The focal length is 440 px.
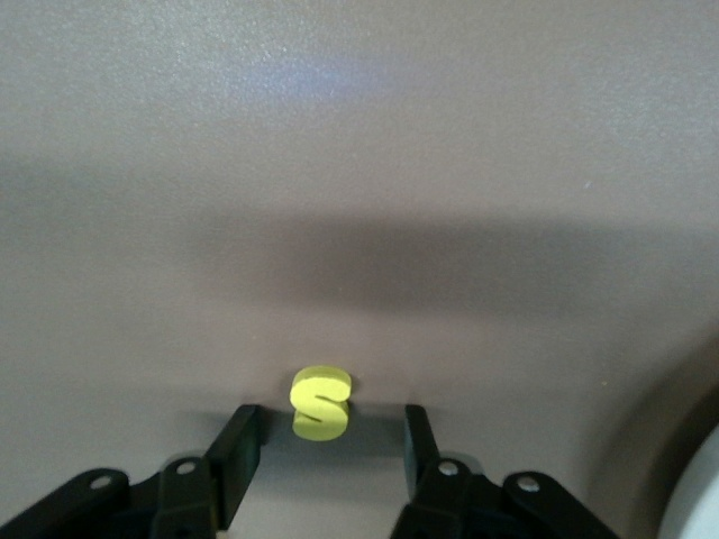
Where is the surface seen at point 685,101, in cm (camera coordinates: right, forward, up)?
(9.6, 12.8, 5.1)

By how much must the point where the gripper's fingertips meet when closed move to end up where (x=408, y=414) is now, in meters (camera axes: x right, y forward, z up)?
(0.026, -0.017, 0.011)

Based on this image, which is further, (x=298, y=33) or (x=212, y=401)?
(x=212, y=401)

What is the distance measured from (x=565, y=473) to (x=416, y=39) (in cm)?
15.7

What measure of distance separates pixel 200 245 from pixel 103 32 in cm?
6.6

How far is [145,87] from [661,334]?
0.599 feet

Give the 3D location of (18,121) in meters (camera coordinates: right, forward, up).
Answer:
(-0.103, 0.129, 0.045)

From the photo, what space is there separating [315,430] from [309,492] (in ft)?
0.110

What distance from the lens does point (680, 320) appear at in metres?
0.145

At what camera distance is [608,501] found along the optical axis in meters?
0.162

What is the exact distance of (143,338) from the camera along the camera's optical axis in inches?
5.76

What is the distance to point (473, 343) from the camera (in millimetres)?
147

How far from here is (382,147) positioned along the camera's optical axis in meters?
0.131

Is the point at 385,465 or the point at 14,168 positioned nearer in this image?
the point at 14,168

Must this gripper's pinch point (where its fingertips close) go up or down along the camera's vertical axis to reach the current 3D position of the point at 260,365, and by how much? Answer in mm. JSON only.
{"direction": "up", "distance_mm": 27}

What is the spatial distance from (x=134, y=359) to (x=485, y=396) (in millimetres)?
122

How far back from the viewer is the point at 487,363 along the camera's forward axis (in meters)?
0.149

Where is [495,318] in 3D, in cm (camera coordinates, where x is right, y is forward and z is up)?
(4.5, 14.5, -1.6)

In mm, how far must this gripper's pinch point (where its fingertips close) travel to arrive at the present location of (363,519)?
37

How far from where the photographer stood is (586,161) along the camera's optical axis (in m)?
0.132

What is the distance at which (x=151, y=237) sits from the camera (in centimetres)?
13.8

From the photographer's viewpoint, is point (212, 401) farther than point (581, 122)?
Yes

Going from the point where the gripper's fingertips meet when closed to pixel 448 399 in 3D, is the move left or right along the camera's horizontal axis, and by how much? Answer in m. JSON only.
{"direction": "right", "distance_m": 0.041}

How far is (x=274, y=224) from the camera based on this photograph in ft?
0.449
